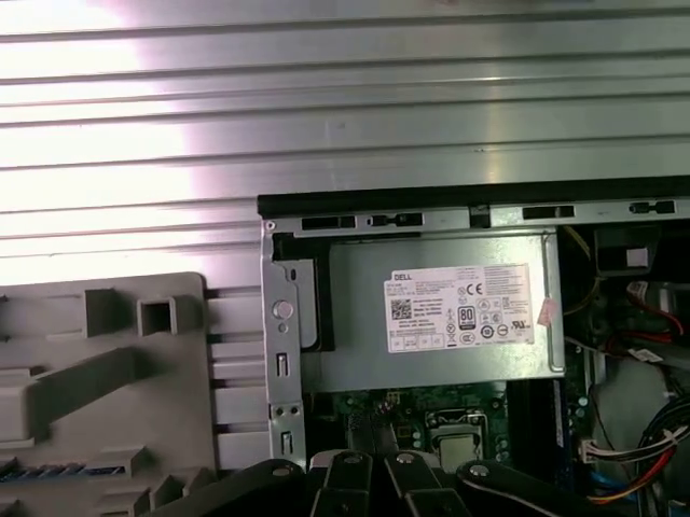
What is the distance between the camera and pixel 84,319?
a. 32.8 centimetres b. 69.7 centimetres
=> a
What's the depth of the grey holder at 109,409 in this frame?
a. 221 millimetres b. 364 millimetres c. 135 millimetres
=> b
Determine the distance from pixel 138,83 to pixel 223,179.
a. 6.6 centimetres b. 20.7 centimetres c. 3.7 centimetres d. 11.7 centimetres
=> d
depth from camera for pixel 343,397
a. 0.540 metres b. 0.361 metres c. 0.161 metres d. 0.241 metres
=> b
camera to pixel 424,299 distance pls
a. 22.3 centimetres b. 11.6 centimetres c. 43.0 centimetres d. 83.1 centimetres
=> a
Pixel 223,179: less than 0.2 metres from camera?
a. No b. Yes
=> a
